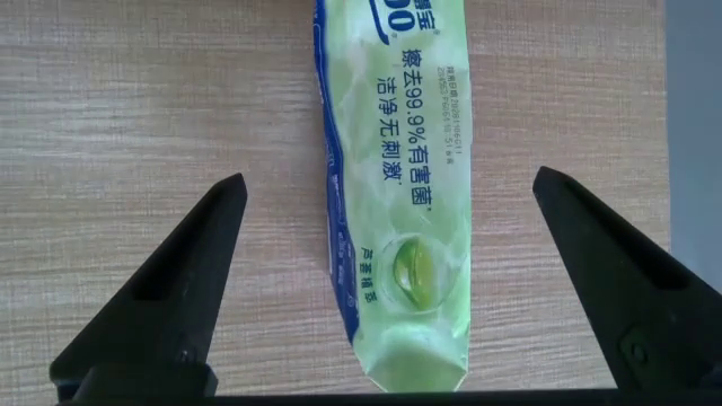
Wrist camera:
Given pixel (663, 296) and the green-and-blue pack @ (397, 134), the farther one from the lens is the green-and-blue pack @ (397, 134).
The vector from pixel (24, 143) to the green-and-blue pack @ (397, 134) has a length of 20.0 cm.
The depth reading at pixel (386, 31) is 12.0 cm.
